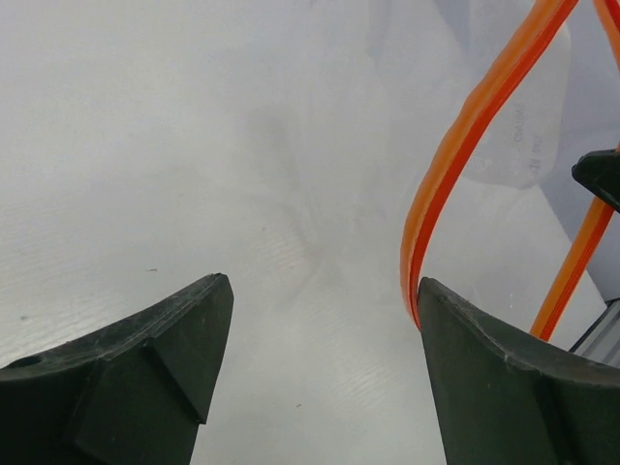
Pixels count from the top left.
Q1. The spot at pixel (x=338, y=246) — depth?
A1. 446 millimetres

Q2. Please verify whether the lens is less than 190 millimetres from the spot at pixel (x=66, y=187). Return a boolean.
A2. False

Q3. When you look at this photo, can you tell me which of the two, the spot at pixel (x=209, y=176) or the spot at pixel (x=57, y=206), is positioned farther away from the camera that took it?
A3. The spot at pixel (x=209, y=176)

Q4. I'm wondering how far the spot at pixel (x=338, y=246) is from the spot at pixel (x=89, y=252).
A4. 230 millimetres

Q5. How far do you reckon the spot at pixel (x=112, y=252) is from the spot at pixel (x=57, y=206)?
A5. 54 millimetres

